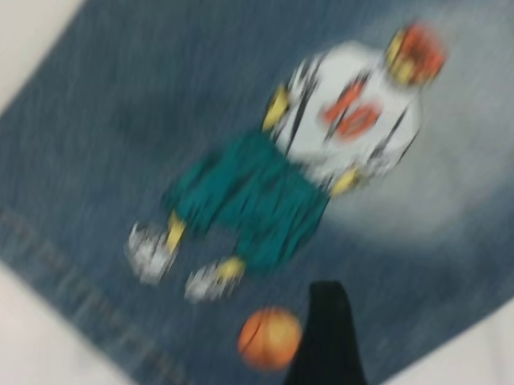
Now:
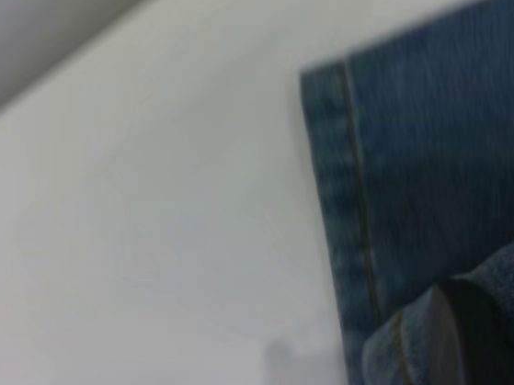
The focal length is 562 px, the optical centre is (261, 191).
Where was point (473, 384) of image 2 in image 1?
on the gripper
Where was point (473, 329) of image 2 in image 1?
on the gripper
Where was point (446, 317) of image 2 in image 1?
on the gripper
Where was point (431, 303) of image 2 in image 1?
on the gripper
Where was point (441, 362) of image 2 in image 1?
on the gripper
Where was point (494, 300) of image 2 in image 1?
on the gripper
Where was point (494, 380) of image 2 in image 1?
on the gripper
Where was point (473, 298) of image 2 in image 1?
on the gripper
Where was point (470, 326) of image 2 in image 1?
on the gripper
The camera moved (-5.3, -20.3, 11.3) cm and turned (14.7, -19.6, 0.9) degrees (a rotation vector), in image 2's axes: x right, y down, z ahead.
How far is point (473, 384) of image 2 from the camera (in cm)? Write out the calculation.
In image 1: it moves with the camera, so can't triangulate
Depth by eye ≈ 8.6 cm
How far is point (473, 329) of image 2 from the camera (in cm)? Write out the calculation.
In image 1: it moves with the camera, so can't triangulate
Depth by eye ≈ 10.3 cm
